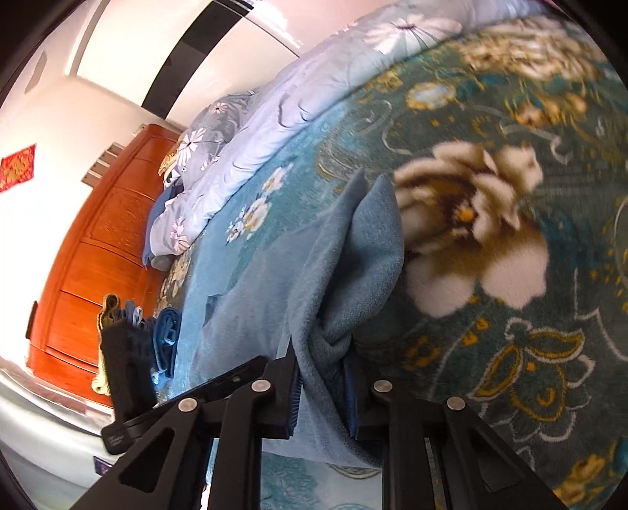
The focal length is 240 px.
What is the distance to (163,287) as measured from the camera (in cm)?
90.7

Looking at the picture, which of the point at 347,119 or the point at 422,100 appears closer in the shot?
the point at 422,100

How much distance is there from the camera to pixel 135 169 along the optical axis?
1027 mm

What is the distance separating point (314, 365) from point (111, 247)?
124.6cm

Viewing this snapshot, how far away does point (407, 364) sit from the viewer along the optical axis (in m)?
0.15

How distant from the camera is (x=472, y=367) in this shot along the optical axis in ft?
0.38

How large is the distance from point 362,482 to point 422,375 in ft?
0.31

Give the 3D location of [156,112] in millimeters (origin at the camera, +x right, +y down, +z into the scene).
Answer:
(-1358, -1382, 1314)

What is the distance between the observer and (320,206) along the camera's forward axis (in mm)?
291

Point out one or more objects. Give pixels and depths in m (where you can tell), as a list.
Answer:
- teal blanket (510, 333): 0.105 m
- blue garment (353, 267)
- pale blue quilt (274, 129): 0.463 m
- orange wooden wardrobe (99, 255)

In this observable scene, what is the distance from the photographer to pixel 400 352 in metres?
0.15

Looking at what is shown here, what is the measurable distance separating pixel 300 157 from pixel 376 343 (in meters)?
0.36

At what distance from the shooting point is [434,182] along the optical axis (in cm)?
18.1

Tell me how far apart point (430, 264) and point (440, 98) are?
0.23 metres

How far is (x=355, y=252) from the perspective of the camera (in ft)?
0.44

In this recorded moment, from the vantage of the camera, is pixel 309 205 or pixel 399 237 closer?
pixel 399 237

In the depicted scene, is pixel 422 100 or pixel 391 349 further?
pixel 422 100

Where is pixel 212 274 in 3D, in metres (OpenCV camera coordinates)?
(-0.237, -0.007, 0.503)
